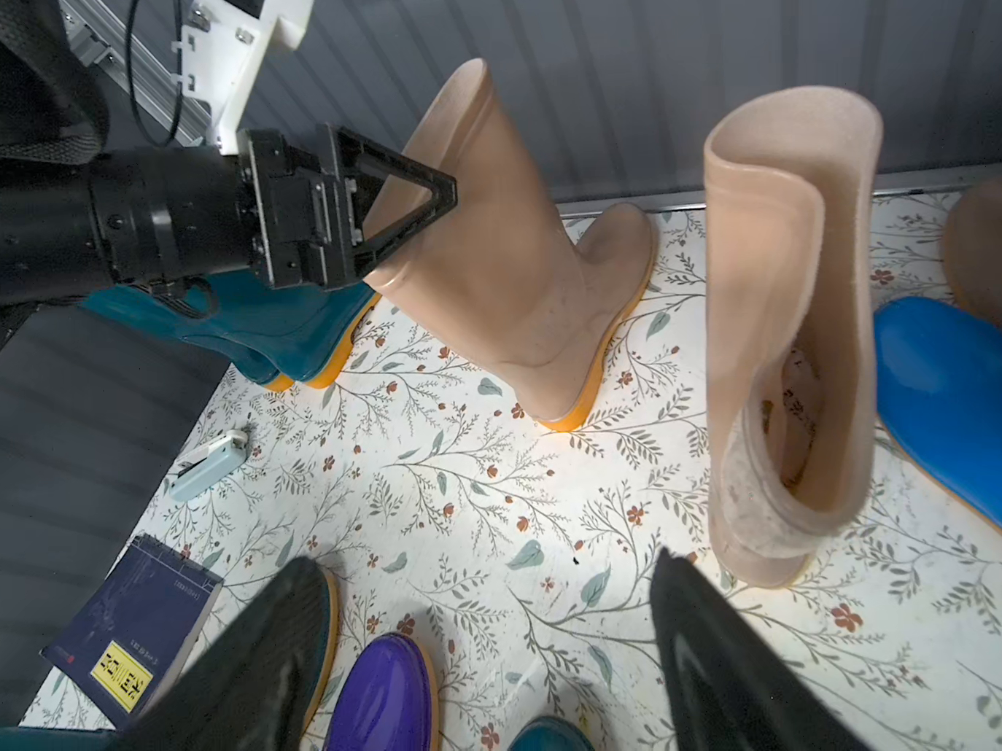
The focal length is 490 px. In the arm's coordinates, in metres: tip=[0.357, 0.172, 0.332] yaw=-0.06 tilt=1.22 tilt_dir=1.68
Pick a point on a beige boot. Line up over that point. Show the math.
Beige boot: at (522, 300)
Spot straight below the gripper: (702, 710)
Gap right in the picture ≈ -0.052 m
Gap up in the picture ≈ 0.214 m
Picture right, in the arm's axes = (cos(yaw), sin(yaw)) = (cos(-0.06), sin(-0.06)) = (0.998, -0.060)
Picture up, in the arm's axes = (-sin(yaw), cos(yaw)) = (0.060, 0.998)
Move = gap right × picture right + gap up × picture up = -0.052 × (0.998, -0.060) + 0.214 × (0.060, 0.998) = (-0.039, 0.217) m
Target = tip + move = (0.357, 0.172) + (-0.039, 0.217) = (0.318, 0.389) m
Distance to move = √((-0.039)² + 0.217²) = 0.220 m
Lined up already (within 0.02 m)? 0.220 ≥ 0.02, so no
